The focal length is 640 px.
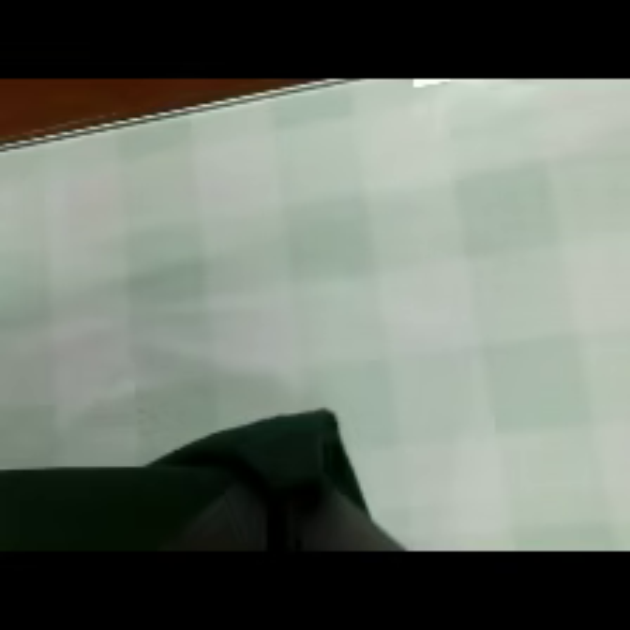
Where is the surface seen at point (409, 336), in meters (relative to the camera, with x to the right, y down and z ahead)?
(0.060, -0.007, 0.286)

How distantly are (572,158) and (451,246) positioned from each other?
0.216ft

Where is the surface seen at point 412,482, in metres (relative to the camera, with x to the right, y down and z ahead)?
(0.059, 0.056, 0.273)

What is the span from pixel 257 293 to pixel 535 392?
0.130 m

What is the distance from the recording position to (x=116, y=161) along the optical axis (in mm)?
325

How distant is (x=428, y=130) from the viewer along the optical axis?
301 millimetres

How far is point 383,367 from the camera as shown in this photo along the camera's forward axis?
28.5cm

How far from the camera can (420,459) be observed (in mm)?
274

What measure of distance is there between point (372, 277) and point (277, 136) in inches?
3.36

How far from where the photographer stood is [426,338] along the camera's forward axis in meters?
0.284

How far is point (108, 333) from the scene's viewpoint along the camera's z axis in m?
0.309

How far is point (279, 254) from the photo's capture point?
30.3 centimetres

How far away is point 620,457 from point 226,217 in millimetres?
201

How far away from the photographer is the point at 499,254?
286 millimetres

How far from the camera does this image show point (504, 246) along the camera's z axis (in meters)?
0.286

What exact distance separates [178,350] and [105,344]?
0.120 feet

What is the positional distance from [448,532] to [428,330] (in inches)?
3.41

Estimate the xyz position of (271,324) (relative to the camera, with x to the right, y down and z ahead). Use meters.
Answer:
(-0.001, -0.012, 0.296)
